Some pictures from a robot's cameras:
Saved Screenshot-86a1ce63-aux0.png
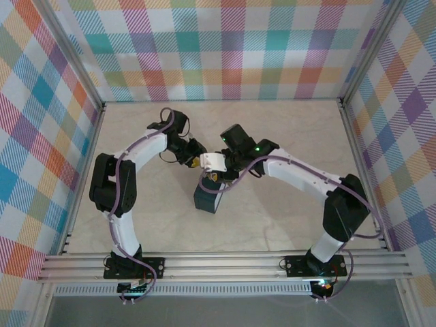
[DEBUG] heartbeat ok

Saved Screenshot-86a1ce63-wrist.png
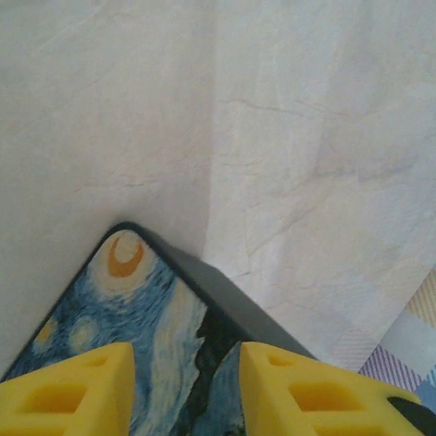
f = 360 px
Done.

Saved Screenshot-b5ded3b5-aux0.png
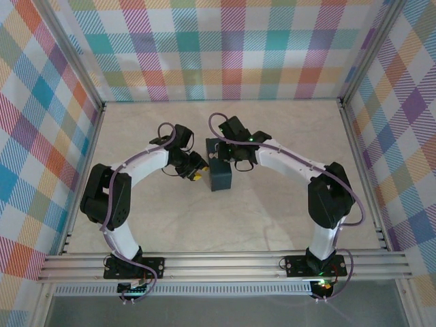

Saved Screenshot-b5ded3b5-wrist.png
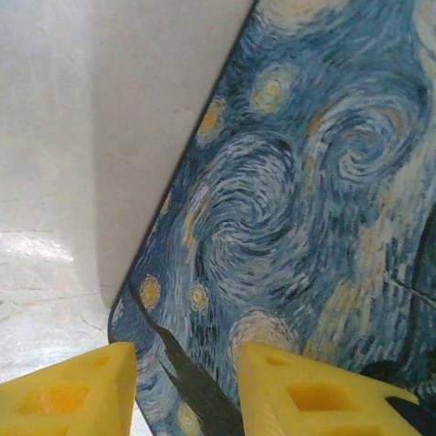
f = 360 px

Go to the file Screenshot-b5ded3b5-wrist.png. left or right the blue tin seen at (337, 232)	right
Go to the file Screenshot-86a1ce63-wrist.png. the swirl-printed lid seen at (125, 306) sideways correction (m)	0.024 left
